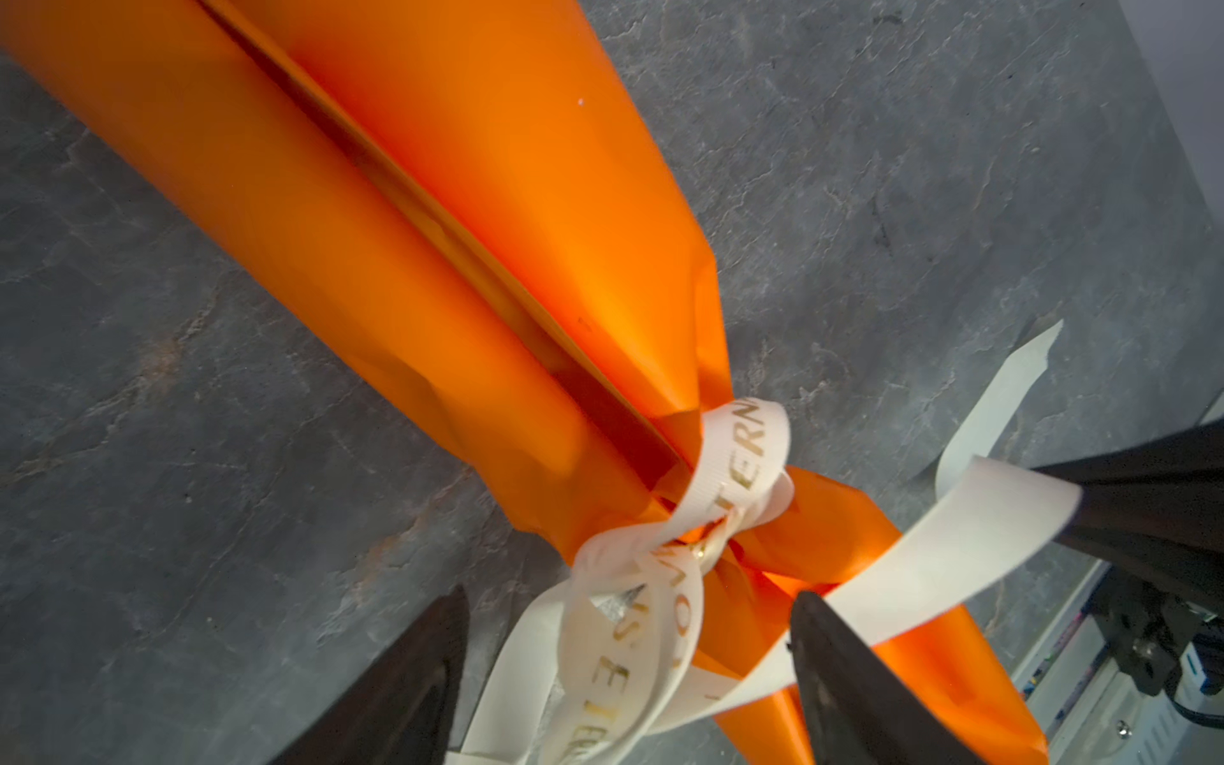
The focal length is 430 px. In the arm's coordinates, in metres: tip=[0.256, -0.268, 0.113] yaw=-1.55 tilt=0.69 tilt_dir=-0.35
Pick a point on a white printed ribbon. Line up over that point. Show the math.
White printed ribbon: at (652, 705)
Where the gripper would land: (549, 542)
Error right in the image ≈ 0.014 m
Error up in the image ≈ -0.022 m
Image right, in the arm's axes = (cos(yaw), sin(yaw)) = (cos(-1.55), sin(-1.55)) = (0.021, -1.000)
Image up, in the arm's axes = (-sin(yaw), cos(yaw)) = (1.000, 0.021)
Move = error right × image right + error up × image up = 0.014 × (0.021, -1.000) + (-0.022) × (1.000, 0.021) = (-0.022, -0.014) m
New position = tip + move = (0.256, -0.268) + (-0.022, -0.014) = (0.234, -0.282) m
Distance to move = √((-0.022)² + (-0.014)²) = 0.026 m
Lined up before the move (within 0.02 m)? 0.026 ≥ 0.02, so no
